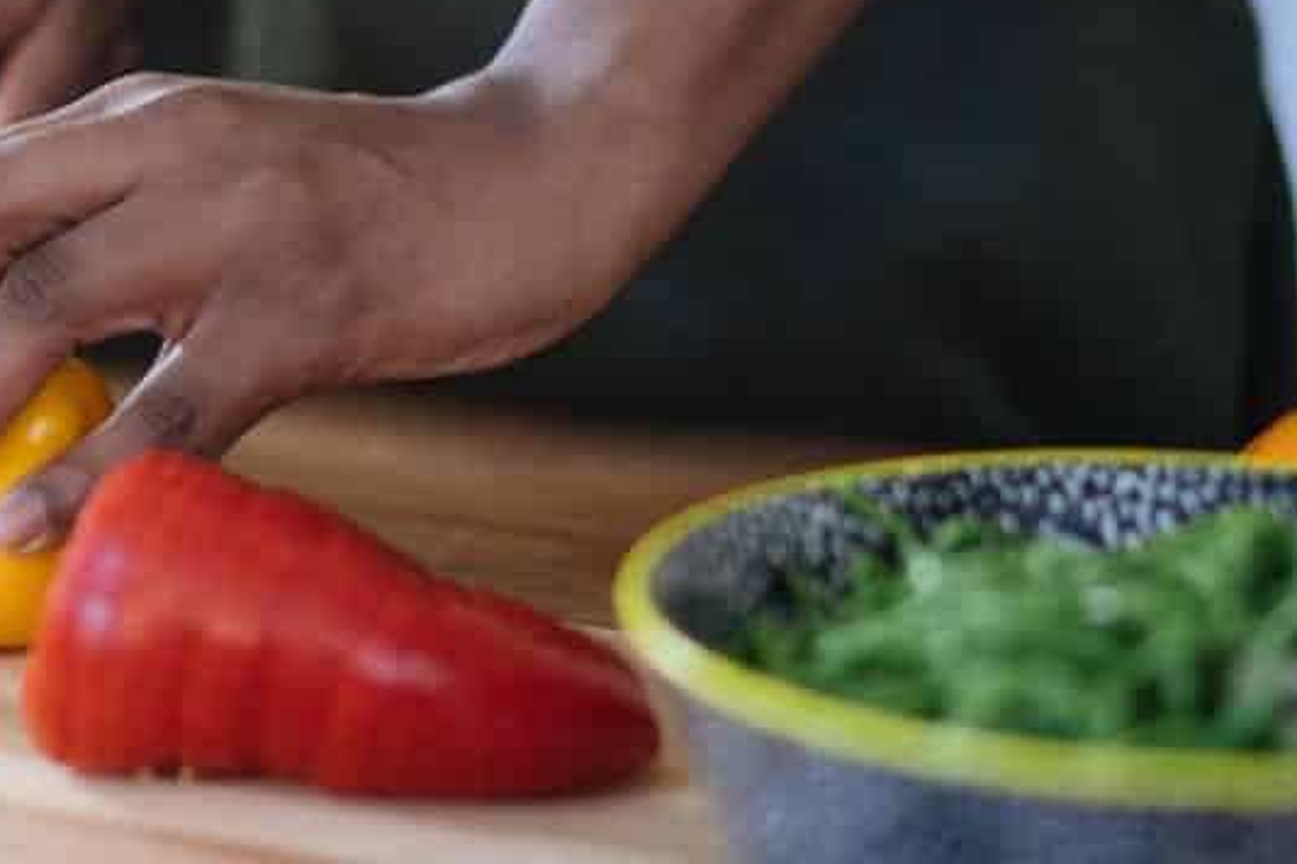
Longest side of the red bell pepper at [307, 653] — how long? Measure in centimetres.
10.9cm.
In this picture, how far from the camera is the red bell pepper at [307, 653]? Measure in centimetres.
75.9cm.
